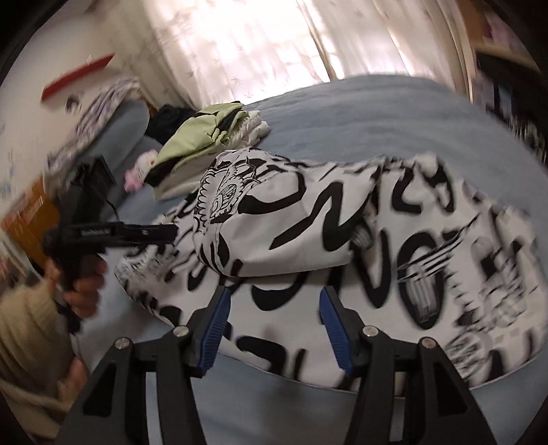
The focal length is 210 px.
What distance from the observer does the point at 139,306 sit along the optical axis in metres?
0.276

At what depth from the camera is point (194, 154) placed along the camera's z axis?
41.7 cm

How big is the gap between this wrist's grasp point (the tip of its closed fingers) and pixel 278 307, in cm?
7.1

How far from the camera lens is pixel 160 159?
18.68 inches

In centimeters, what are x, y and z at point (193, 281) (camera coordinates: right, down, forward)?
(-10.8, 5.9, 25.9)

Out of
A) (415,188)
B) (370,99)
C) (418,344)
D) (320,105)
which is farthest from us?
(320,105)

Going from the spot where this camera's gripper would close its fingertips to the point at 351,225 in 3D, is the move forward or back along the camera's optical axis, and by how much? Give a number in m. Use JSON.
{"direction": "forward", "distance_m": 0.039}

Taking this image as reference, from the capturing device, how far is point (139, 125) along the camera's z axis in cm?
78.7

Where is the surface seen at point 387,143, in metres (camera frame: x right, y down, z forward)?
(0.213, -0.177, 0.331)

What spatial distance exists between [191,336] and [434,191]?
0.938 ft

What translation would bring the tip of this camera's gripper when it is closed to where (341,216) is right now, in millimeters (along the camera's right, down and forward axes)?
(54, -53, 39)

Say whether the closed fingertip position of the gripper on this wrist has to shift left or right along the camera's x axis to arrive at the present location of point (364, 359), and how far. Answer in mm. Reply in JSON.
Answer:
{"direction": "right", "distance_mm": 32}

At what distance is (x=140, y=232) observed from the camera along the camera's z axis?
0.180 metres

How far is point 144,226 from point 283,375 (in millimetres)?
193

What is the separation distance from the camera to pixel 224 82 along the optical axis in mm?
1074

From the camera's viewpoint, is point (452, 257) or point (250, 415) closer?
point (250, 415)

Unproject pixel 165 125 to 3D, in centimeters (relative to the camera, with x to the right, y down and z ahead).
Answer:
(-72.1, -73.2, 111.0)

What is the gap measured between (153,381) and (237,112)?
0.606m

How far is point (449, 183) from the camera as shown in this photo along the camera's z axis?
20.3 centimetres

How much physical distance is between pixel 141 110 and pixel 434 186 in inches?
46.90

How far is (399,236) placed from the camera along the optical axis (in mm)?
194

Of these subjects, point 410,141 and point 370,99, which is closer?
point 410,141

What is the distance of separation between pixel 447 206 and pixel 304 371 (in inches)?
9.41

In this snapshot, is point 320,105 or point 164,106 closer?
point 320,105

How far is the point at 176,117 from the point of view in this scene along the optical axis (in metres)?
1.142

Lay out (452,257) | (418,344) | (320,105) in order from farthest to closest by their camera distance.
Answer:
(320,105)
(452,257)
(418,344)

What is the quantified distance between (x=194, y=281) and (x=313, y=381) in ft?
0.624
